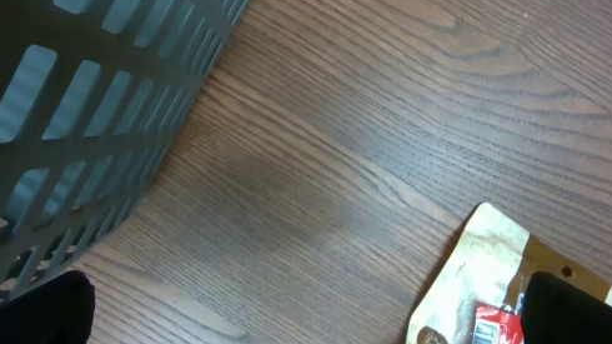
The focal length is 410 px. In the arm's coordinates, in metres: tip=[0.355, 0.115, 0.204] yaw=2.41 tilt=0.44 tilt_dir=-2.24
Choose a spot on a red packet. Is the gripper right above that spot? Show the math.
Red packet: pixel (497, 339)
Where the gripper would land: (306, 191)
Gap right in the image ≈ 0.136 m
Gap up in the image ≈ -0.098 m
Image right, in the arm's axes = (cos(yaw), sin(yaw)) = (cos(2.41), sin(2.41)) = (-0.744, 0.668)
Image up, in the arm's axes = (-sin(yaw), cos(yaw)) = (-0.668, -0.744)
Move = gap right × image right + gap up × image up = 0.136 × (-0.744, 0.668) + (-0.098) × (-0.668, -0.744) = (-0.036, 0.164) m
New position = tip + move = (0.355, 0.115) + (-0.036, 0.164) = (0.319, 0.279) m
Length of the move = √((-0.036)² + 0.164²) = 0.168 m
Lined up (within 0.02 m)? 0.168 ≥ 0.02, so no
